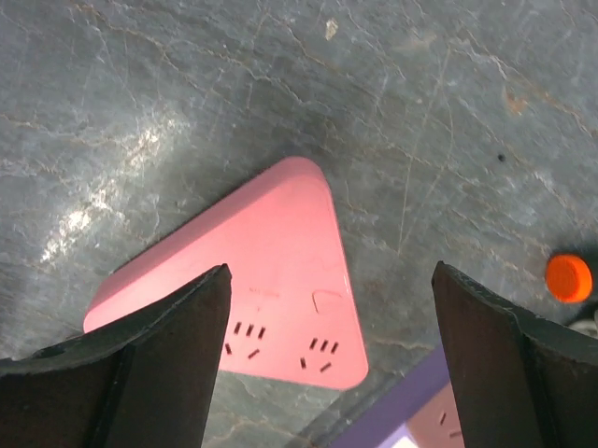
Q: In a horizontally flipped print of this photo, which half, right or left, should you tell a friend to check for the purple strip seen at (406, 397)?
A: Left.
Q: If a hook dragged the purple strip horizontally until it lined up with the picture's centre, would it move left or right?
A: Left.
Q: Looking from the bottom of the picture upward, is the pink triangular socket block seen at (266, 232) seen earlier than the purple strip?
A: No.
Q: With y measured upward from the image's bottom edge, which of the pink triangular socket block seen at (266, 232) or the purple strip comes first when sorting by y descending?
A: The pink triangular socket block.
